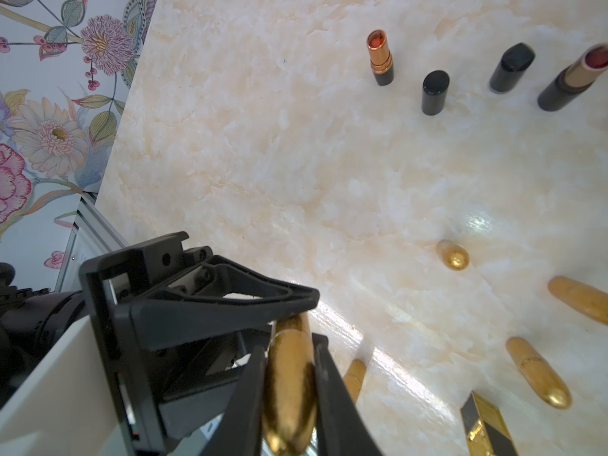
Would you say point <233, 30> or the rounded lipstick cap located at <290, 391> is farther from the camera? Point <233, 30>
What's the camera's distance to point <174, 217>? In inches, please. Roughly 16 inches
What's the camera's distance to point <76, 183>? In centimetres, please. Roughly 50 centimetres
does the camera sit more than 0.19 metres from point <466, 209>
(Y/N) Y
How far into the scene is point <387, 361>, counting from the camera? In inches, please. Roughly 11 inches
